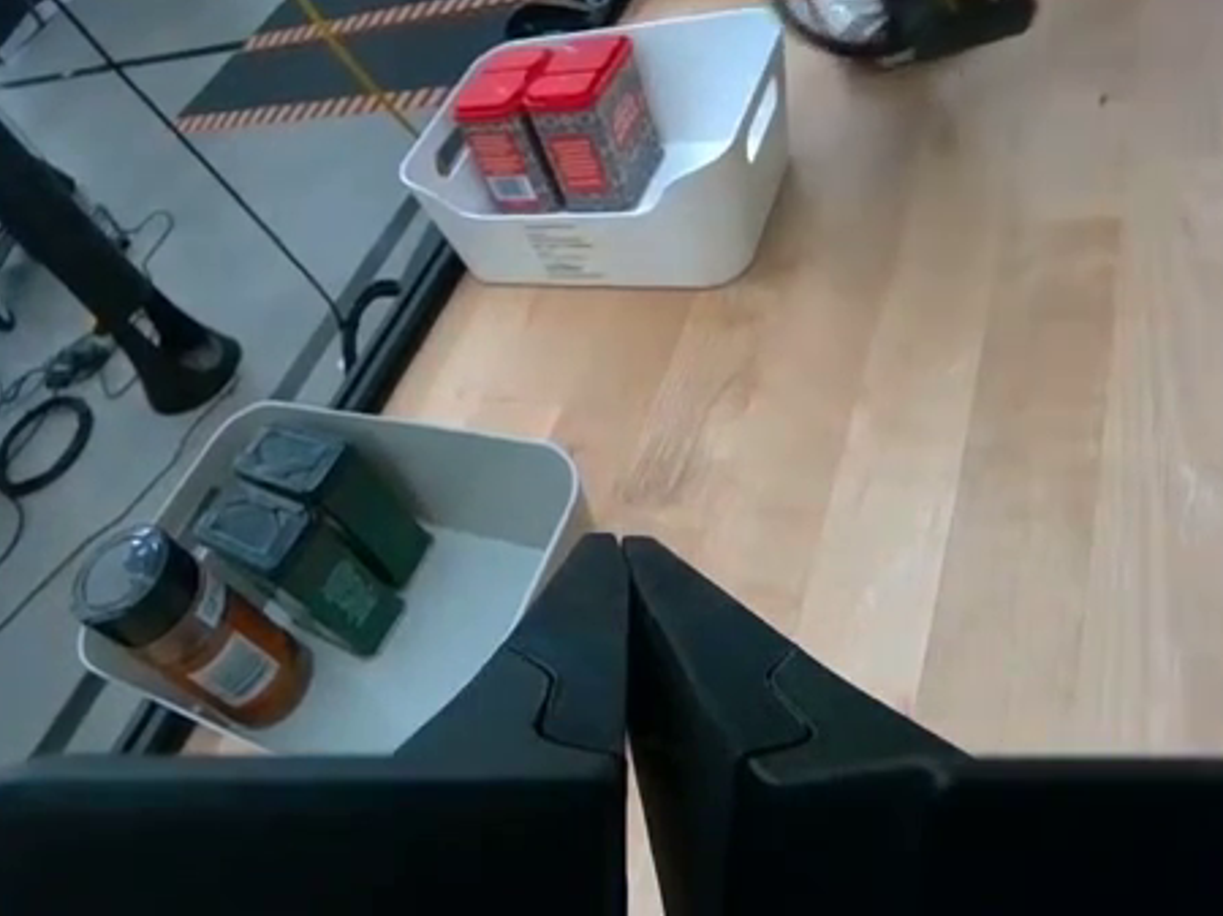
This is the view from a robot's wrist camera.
> With respect to the white bin @ (x=667, y=245), is the jar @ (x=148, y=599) on the right or the left as seen in the photo? Return JSON.
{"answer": "left"}
> Would the robot find the jar too wide for its fingers, which open to 20 mm? Return JSON.
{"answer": true}
> Judging by the image, which way, down or up, should the white bin @ (x=667, y=245) go to reach the jar? Return JSON.
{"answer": "down"}
